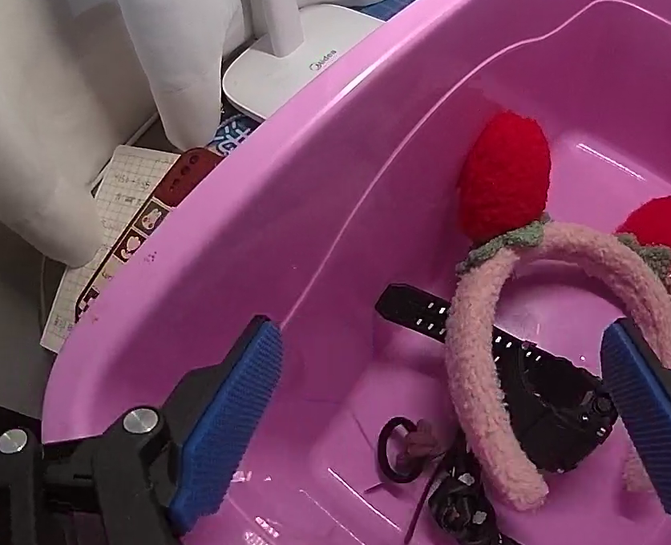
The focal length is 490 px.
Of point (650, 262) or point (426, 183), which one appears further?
point (650, 262)

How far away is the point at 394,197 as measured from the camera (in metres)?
0.188

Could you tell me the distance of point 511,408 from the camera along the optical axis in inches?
8.48

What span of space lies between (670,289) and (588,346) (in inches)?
2.43

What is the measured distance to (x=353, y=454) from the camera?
0.878ft

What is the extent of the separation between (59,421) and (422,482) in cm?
20.5

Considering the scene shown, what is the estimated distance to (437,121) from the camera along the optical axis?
18.0cm

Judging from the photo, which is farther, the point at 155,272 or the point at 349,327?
the point at 349,327

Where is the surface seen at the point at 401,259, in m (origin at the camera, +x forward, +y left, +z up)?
(0.228, -0.031, 0.006)

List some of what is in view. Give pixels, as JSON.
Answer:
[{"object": "black watch", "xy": [555, 403]}]

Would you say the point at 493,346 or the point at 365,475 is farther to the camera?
the point at 365,475

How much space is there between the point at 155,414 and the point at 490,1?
0.167 metres

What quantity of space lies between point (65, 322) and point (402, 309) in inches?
10.04

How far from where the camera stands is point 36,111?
0.945ft

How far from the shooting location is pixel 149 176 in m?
0.369

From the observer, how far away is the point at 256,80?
0.373 m

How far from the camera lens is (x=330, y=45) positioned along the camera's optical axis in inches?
14.82

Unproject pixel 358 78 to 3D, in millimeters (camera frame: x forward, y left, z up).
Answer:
(133, -5, 55)
